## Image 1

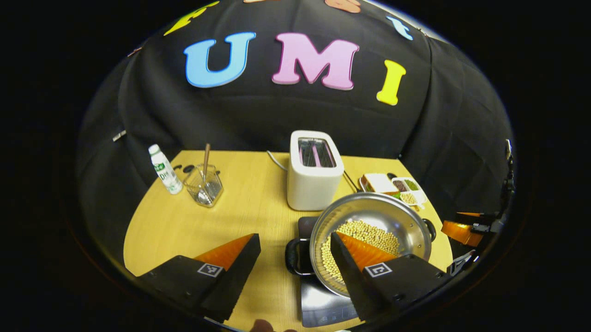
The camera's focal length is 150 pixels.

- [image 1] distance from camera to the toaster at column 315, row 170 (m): 0.306
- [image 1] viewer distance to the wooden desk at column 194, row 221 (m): 0.324
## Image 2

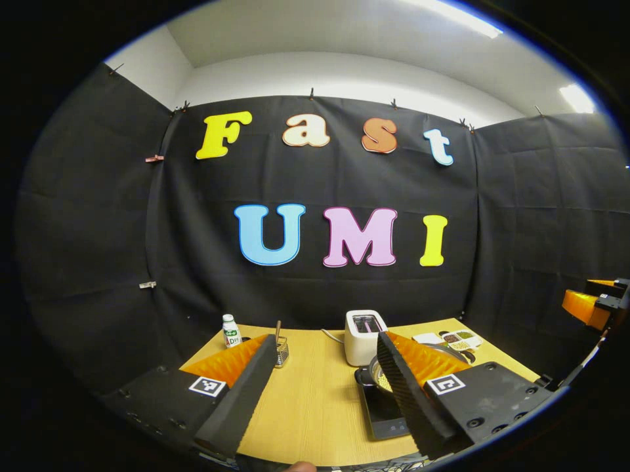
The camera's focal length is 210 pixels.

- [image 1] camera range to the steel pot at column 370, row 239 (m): 0.272
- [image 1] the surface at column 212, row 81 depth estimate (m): 0.449
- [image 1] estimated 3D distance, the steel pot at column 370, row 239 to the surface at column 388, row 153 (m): 0.777
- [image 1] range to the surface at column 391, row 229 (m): 0.282
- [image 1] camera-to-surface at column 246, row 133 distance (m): 0.666
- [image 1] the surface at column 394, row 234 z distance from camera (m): 0.271
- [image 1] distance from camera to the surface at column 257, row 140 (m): 0.704
